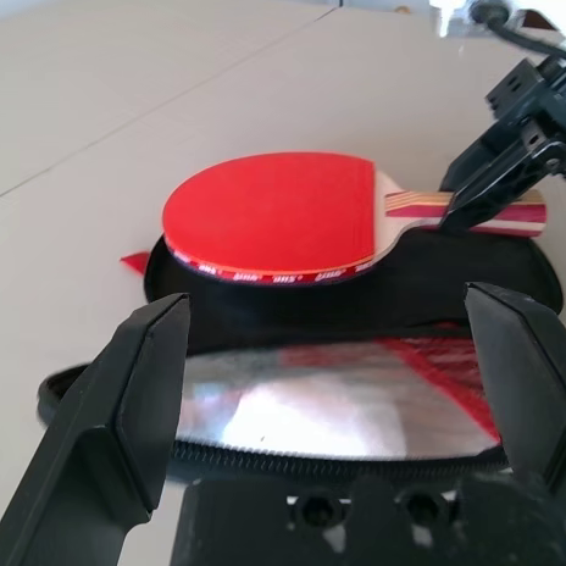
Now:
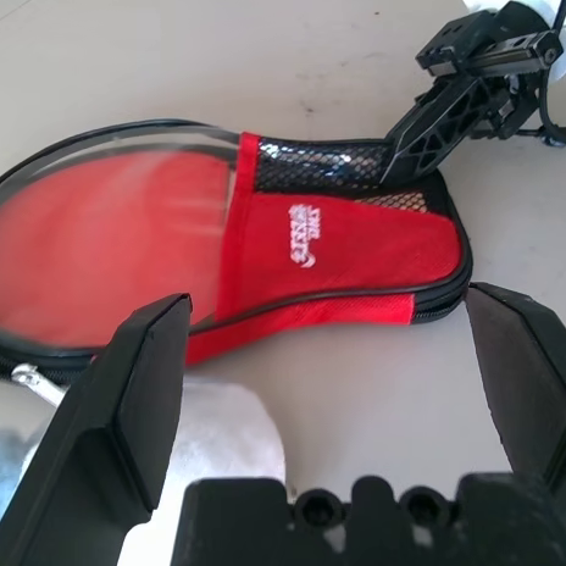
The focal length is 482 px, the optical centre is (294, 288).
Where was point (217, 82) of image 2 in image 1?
[369, 153]
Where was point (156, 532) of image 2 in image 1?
hidden
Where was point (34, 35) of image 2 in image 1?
[223, 94]
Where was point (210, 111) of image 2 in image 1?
hidden
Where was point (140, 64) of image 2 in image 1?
[306, 128]
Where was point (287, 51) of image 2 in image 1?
[435, 134]
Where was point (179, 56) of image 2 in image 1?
[339, 126]
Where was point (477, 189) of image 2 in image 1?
out of view
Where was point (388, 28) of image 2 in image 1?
hidden
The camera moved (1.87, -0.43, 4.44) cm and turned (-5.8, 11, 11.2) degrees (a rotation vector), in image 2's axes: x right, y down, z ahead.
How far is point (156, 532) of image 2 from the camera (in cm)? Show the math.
Same point in image 1: hidden, so can't triangulate
Depth: about 18.1 cm
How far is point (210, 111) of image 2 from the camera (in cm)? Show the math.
Same point in image 1: hidden, so can't triangulate
Depth: about 36.9 cm
